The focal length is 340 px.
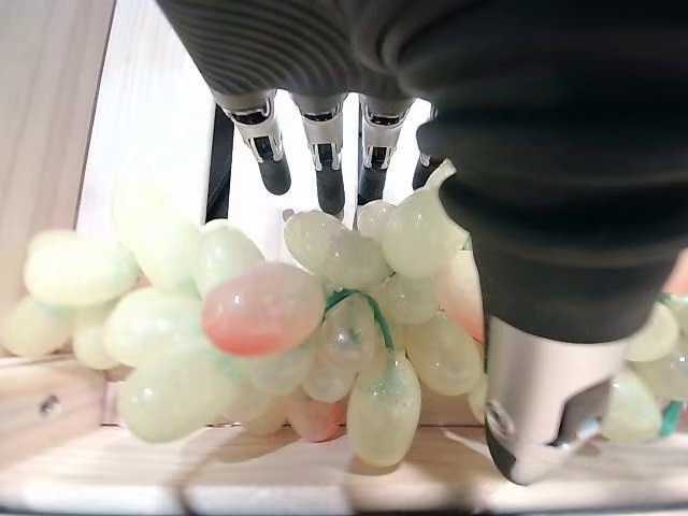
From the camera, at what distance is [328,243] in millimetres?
117

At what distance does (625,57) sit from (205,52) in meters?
0.08

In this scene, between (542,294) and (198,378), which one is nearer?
(542,294)

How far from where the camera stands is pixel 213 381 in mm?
102

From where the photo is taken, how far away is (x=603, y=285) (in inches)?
1.77

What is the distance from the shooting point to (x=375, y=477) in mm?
90

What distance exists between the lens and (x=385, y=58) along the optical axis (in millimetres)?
54

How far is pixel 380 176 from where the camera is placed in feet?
0.52

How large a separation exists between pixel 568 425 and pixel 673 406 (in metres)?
0.07

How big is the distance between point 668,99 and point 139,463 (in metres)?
0.12

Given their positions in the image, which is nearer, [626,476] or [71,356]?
[626,476]

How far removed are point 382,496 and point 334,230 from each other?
0.267ft

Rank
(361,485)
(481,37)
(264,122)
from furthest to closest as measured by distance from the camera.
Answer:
(264,122), (361,485), (481,37)

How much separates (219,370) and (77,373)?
0.174ft

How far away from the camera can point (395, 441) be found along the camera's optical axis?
0.10 meters

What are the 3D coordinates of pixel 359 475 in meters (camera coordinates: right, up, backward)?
(0.003, -0.053, -0.092)

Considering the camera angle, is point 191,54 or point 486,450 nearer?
point 191,54

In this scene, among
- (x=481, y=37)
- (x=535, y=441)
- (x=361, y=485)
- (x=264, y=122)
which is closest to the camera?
(x=481, y=37)

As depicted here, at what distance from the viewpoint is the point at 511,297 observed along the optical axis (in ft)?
0.19

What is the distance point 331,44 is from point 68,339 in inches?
5.61

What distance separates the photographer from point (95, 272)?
0.12 metres

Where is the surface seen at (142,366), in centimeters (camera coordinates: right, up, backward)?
(-6.3, -2.6, -10.3)

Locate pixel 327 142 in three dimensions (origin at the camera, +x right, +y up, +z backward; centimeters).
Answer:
(-0.9, 5.6, -13.6)
